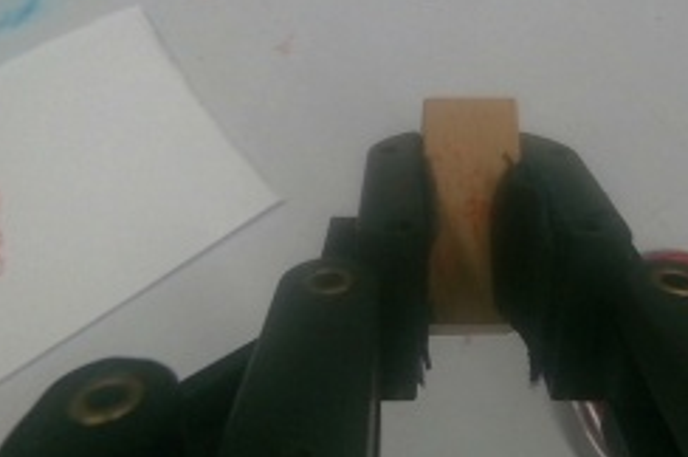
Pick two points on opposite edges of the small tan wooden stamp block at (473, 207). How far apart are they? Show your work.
Physical size ≈ 4.0 cm
Endpoints: (469, 101), (478, 332)
Apparent size = √((478 − 469)² + (332 − 101)²) = 231 px
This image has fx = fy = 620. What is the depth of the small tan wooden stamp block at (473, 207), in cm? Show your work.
Distance from the camera = focal length × physical size / apparent size = 620 × 4.0 / 231 = 10.7 cm
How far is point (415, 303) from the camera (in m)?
0.079
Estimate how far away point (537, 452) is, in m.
0.182
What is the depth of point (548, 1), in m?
0.280
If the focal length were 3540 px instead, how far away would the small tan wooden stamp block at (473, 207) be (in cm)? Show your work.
Distance from the camera = focal length × physical size / apparent size = 3540 × 4.0 / 231 = 61.3 cm
